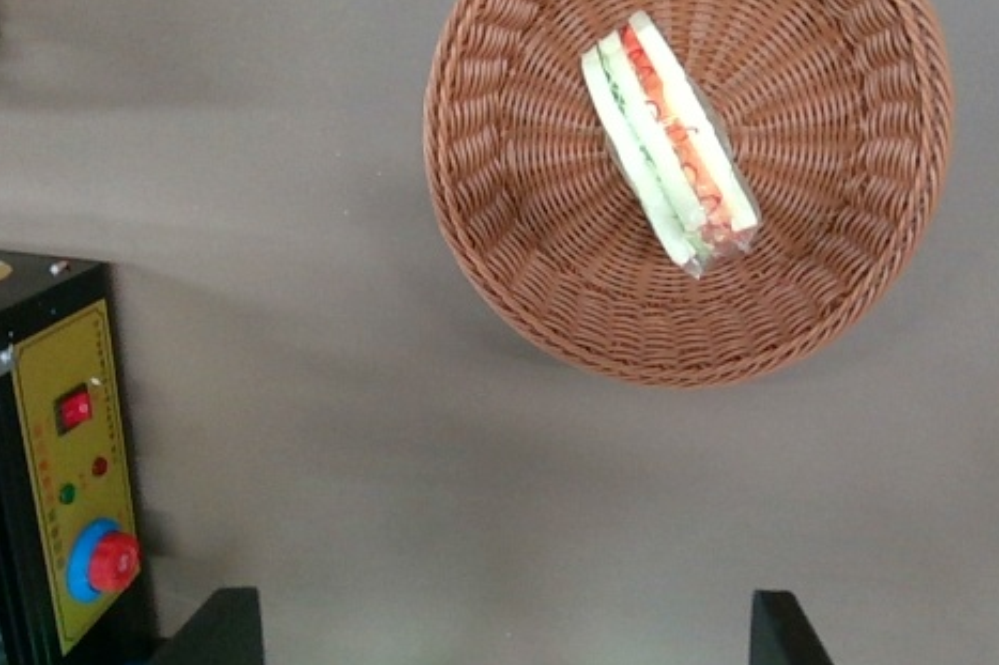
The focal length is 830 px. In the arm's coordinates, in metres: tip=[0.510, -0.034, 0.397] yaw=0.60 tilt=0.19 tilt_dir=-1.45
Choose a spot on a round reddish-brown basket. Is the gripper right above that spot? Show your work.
Round reddish-brown basket: at (529, 219)
Spot straight below the gripper: (605, 217)
Error right in the picture ≈ -0.049 m
Error up in the picture ≈ -0.002 m
Picture right, in the arm's axes = (cos(yaw), sin(yaw)) = (cos(0.60), sin(0.60)) = (0.825, 0.565)
Picture up, in the arm's axes = (-sin(yaw), cos(yaw)) = (-0.565, 0.825)
Move = error right · picture right + error up · picture up = -0.049 · (0.825, 0.565) + (-0.002) · (-0.565, 0.825) = (-0.039, -0.029) m
New position = tip + move = (0.510, -0.034) + (-0.039, -0.029) = (0.471, -0.063) m
Length of the move = √((-0.039)² + (-0.029)²) = 0.049 m
Lined up (within 0.02 m)? 0.049 ≥ 0.02, so no
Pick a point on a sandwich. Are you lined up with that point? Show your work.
Sandwich: at (670, 148)
Spot straight below the gripper: (605, 217)
Error right in the picture ≈ 0.038 m
Error up in the picture ≈ 0.053 m
Picture right, in the arm's axes = (cos(yaw), sin(yaw)) = (cos(0.60), sin(0.60)) = (0.825, 0.565)
Picture up, in the arm's axes = (-sin(yaw), cos(yaw)) = (-0.565, 0.825)
Move = error right · picture right + error up · picture up = 0.038 · (0.825, 0.565) + 0.053 · (-0.565, 0.825) = (0.001, 0.065) m
New position = tip + move = (0.510, -0.034) + (0.001, 0.065) = (0.511, 0.031) m
Length of the move = √(0.001² + 0.065²) = 0.065 m
Lined up (within 0.02 m)? 0.065 ≥ 0.02, so no
